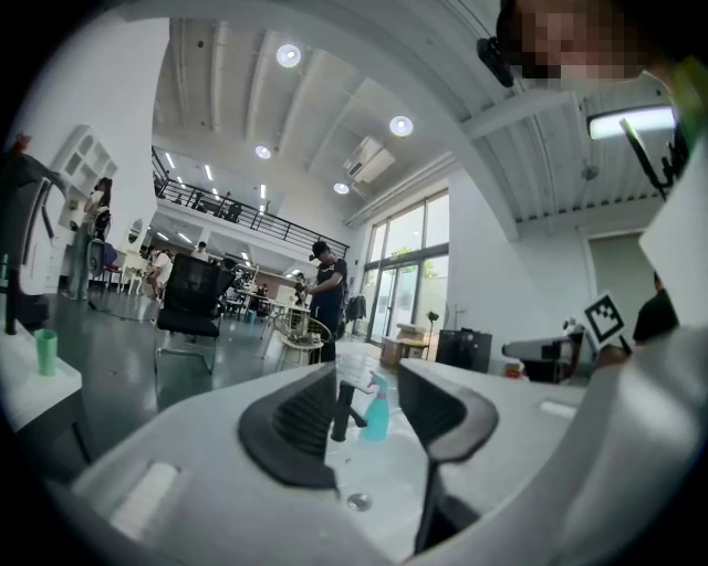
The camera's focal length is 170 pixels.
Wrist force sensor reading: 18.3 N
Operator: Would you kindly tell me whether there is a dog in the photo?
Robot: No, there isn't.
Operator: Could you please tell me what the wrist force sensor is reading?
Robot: The wrist force sensor is reading 18.3 N.
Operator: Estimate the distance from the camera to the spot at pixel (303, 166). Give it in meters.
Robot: Roughly 5.55 meters from the viewpoint.
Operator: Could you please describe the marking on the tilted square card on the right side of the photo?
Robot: It has a black-and-white blocky pattern, like a square visual marker, with a white border.
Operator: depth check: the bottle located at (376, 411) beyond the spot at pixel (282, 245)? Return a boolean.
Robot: False
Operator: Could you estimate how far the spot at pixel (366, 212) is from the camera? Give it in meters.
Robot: Roughly 5.84 meters from the viewpoint.
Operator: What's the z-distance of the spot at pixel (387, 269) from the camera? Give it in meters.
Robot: Around 5.05 meters.
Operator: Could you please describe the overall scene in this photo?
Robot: The photo shows a large, bright indoor space with a high ceiling, tall windows and an upper level behind a railing. In the foreground, the gripper's dark jaws are over a white sink with a teal spray bottle beside a black tap. Several people, chairs and tables can be seen further back.
